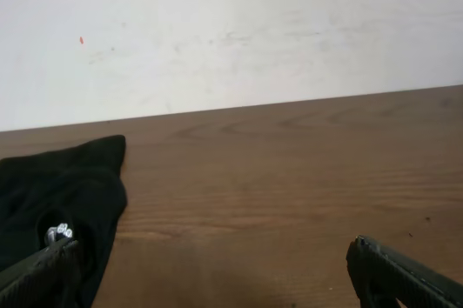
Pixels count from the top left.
the black garment at pixel (52, 187) side relative to gripper (left/right) ... left
